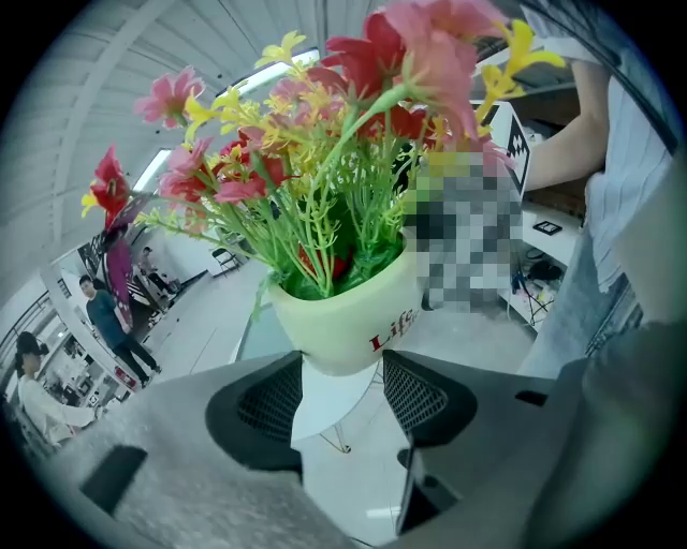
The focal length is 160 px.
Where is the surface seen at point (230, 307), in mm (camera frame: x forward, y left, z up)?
(2378, 1914, -585)

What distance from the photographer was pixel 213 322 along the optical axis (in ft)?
6.94

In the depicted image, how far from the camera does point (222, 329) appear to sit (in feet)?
6.18

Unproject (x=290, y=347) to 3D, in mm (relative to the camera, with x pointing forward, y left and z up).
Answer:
(409, 146, -207)

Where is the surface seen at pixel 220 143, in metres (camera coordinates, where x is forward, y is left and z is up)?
(2.391, 2.634, 2.781)

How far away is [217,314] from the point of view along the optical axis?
2.28 meters

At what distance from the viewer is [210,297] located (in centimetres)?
301.7

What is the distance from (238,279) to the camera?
335.6 cm

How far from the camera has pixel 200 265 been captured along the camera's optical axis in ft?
13.10

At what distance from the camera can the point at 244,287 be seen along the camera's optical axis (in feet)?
9.32

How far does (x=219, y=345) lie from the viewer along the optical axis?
5.254 feet

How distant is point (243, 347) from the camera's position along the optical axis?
18.02 inches
